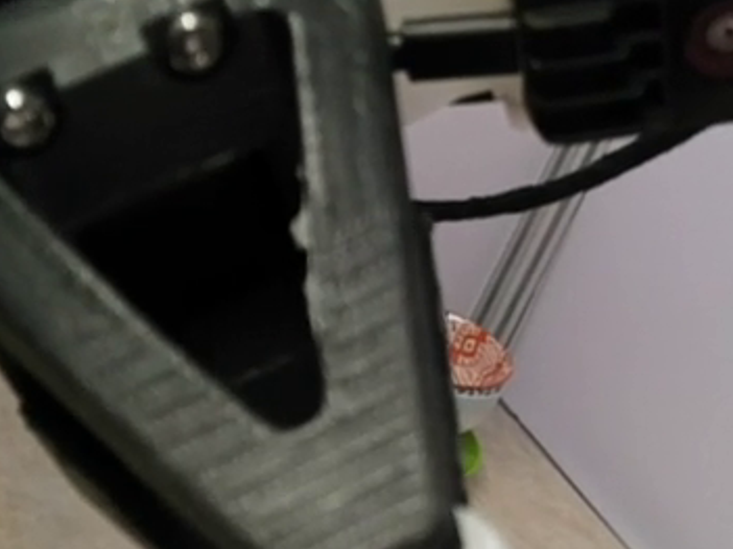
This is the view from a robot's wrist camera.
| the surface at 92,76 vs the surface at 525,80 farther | surface at 525,80 |
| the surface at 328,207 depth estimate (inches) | 4 |
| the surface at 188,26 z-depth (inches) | 4 |
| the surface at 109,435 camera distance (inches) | 4 |
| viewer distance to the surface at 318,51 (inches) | 4 |
